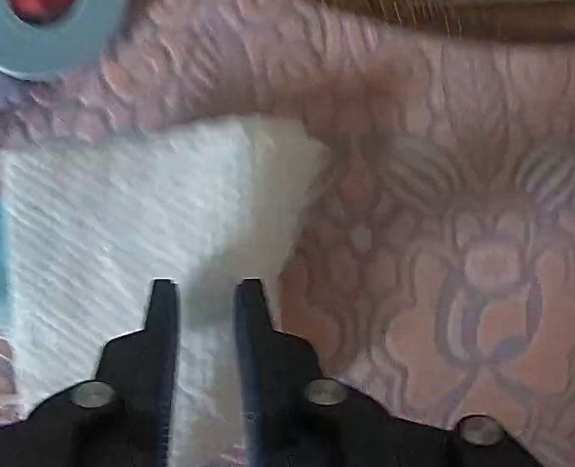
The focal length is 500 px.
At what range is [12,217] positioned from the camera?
0.14 meters

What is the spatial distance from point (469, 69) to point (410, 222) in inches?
2.51

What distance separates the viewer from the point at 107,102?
7.04 inches

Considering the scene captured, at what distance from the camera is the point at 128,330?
133 mm

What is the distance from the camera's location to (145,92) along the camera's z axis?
17.9 centimetres

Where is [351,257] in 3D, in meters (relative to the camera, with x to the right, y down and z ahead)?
(0.022, 0.008, 0.173)

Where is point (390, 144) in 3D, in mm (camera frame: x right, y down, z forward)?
(37, -31, 176)

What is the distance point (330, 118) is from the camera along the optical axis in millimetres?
177

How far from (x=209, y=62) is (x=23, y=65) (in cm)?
7.0

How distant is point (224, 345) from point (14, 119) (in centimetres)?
12.8

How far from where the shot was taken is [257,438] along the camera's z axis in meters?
0.08

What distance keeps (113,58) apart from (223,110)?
0.05 m

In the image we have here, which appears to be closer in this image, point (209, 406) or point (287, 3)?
point (209, 406)

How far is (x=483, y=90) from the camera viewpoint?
17.7 centimetres

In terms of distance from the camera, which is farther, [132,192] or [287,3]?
[287,3]

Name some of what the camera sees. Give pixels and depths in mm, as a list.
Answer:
- white paper towel [146,226]: 129 mm

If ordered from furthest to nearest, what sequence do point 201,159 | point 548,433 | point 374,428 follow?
point 548,433 → point 201,159 → point 374,428

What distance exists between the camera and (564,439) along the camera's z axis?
16.7cm
